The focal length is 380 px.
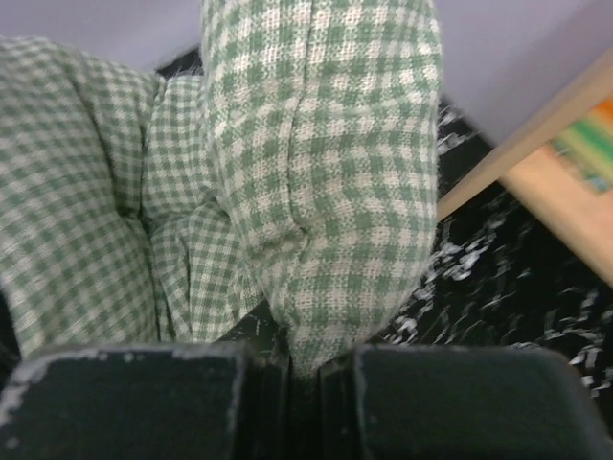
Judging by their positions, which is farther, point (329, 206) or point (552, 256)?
point (552, 256)

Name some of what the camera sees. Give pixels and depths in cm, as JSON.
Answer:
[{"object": "cushion", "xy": [316, 144], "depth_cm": 7.7}]

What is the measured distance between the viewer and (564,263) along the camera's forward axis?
55.5 cm

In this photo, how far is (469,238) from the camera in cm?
54.8

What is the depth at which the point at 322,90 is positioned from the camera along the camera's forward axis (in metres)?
0.080

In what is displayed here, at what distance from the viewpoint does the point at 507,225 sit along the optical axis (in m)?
0.562

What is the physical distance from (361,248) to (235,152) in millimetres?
33

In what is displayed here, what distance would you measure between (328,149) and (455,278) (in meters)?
0.499

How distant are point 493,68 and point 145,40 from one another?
1.594ft

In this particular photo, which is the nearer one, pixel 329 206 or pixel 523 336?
pixel 329 206

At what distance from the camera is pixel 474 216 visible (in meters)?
0.560

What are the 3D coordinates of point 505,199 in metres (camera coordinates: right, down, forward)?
(0.300, -0.053, 0.574)

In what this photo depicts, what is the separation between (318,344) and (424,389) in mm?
42

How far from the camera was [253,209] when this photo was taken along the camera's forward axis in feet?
0.254

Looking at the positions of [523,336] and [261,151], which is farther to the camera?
[523,336]

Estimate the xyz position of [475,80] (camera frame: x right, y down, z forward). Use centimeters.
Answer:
(24.6, -22.9, 55.4)

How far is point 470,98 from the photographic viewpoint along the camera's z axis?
0.580 metres

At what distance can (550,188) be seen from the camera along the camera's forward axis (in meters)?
0.334
